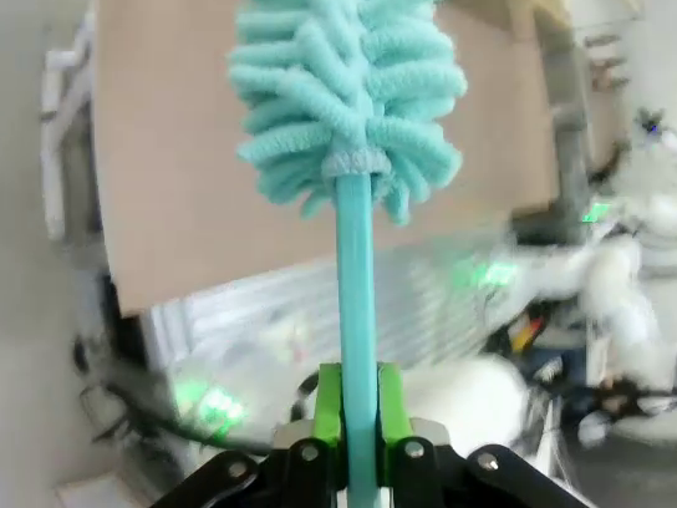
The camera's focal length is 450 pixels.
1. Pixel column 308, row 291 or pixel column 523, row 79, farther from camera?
Pixel column 523, row 79
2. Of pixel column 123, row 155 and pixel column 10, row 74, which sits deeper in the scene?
Pixel column 10, row 74
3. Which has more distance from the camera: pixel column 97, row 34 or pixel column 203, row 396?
Pixel column 203, row 396
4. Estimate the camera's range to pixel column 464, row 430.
About 39.3 cm
